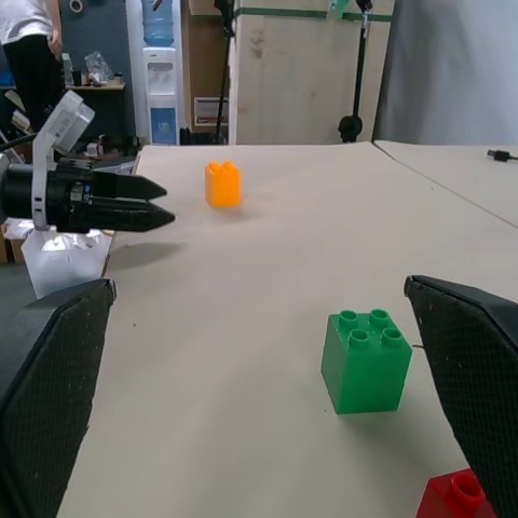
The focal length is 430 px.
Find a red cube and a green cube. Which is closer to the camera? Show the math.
Red cube: at (457, 498), depth ~ 12.7 cm
Green cube: at (367, 362), depth ~ 19.5 cm
Comparison: 12.7 < 19.5
Closer: red cube
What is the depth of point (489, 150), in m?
0.717
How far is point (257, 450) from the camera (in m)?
0.190
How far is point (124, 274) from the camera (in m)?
0.330
